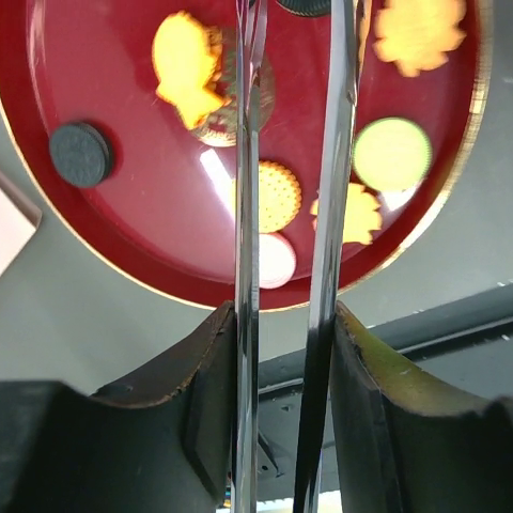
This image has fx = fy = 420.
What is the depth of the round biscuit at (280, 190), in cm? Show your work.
Real span ~ 4.3 cm
Endpoints: (280, 165), (280, 229)
Apparent span = 229 - 165 = 64 px
Distance = focal length * real span / apparent span = 420 * 4.3 / 64 = 28.2 cm
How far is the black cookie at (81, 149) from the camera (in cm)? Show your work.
Real span ~ 4.6 cm
Endpoints: (81, 122), (81, 187)
Apparent span = 187 - 122 = 65 px
Distance = focal length * real span / apparent span = 420 * 4.6 / 65 = 29.7 cm
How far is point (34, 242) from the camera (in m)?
0.36
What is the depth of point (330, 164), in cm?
11.6
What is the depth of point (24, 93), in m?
0.29
